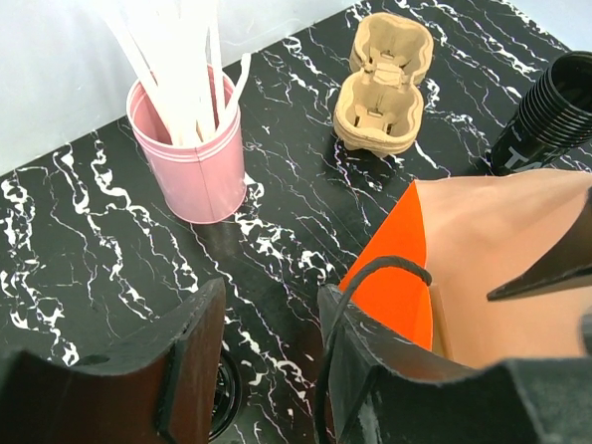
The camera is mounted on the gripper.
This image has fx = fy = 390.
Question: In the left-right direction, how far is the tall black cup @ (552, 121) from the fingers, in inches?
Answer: Close to 11.7 inches right.

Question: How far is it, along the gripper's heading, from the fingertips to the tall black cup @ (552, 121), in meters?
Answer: Still 0.289 meters.

